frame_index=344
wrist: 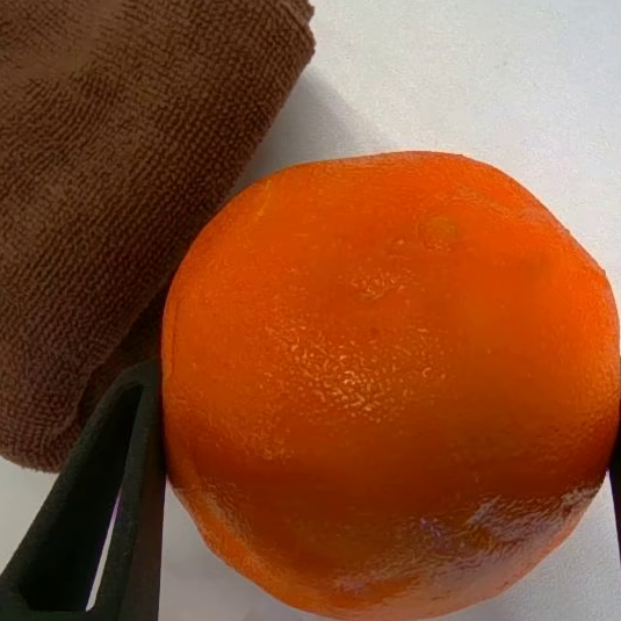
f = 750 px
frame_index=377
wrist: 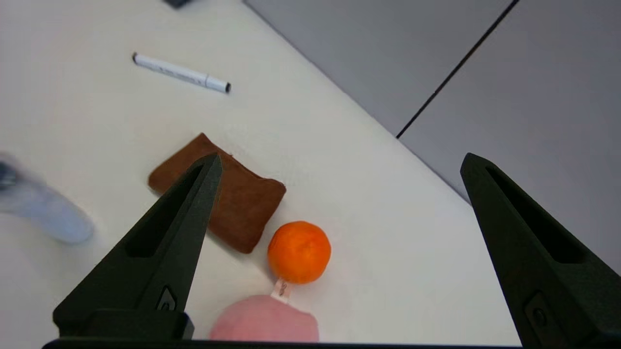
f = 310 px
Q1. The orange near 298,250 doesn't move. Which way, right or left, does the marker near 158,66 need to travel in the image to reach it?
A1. right

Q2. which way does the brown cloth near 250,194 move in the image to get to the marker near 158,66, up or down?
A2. up

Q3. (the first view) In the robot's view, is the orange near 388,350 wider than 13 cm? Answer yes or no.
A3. no

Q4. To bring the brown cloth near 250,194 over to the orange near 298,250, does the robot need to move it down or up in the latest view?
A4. down

